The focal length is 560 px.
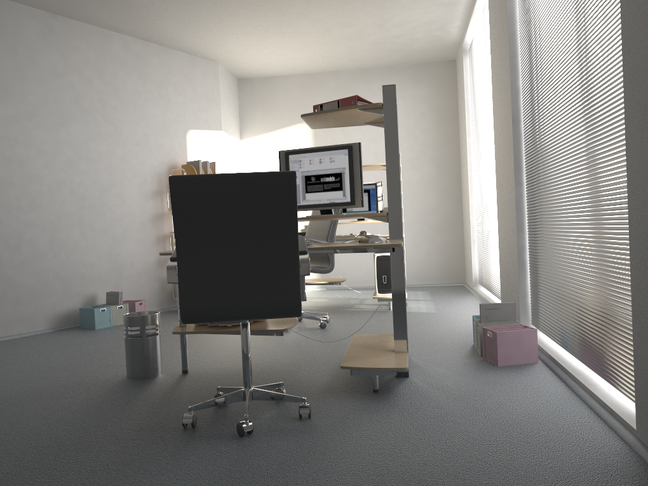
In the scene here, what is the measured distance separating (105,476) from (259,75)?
6.61m

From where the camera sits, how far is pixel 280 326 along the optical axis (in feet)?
10.4

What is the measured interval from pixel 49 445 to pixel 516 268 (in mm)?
3107

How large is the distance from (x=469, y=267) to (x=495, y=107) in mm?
2812

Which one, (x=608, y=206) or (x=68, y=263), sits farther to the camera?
(x=68, y=263)

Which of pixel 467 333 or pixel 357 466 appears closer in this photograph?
pixel 357 466

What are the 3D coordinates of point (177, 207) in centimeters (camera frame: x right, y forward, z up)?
(-56, 217, 14)

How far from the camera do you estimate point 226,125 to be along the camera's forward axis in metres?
7.30

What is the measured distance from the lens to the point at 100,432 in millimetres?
2378

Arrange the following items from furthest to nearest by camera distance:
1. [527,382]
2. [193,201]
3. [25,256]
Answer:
[25,256]
[527,382]
[193,201]

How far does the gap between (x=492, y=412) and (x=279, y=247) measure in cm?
114

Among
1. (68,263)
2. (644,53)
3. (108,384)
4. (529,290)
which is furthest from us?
(68,263)

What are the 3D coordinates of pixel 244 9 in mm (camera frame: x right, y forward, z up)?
(-772, 5452, 2262)

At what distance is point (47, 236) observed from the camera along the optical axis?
17.1 feet

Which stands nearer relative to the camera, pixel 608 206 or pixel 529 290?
pixel 608 206

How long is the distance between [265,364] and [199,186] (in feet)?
5.37

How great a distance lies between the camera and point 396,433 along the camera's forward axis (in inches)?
86.7

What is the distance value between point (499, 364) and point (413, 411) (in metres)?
0.93

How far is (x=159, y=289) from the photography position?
625 cm

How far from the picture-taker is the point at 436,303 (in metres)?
5.82

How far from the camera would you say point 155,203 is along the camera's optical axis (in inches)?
246

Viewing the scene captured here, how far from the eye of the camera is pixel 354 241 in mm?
3155

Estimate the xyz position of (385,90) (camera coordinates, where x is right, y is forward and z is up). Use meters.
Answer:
(0.33, 2.99, 0.81)
